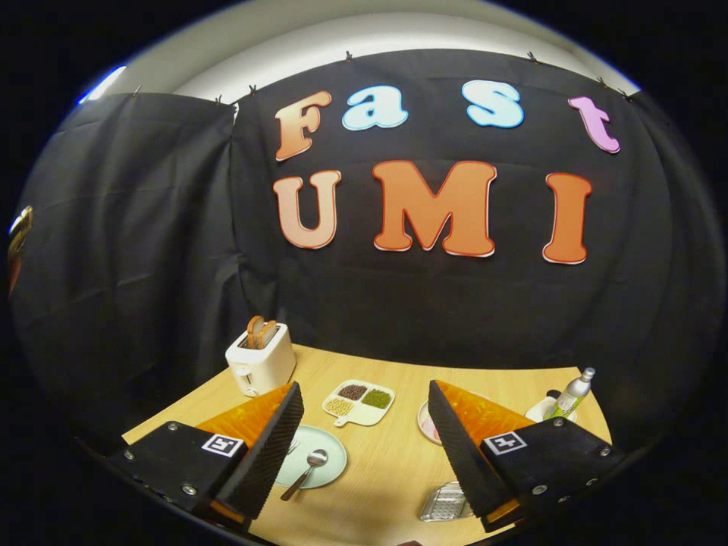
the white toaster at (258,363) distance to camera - 516 millimetres.
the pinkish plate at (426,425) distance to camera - 444 millimetres.
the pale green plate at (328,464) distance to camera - 343 millimetres.
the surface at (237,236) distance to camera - 976 millimetres.
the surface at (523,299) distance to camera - 613 millimetres.
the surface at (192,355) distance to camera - 853 millimetres.
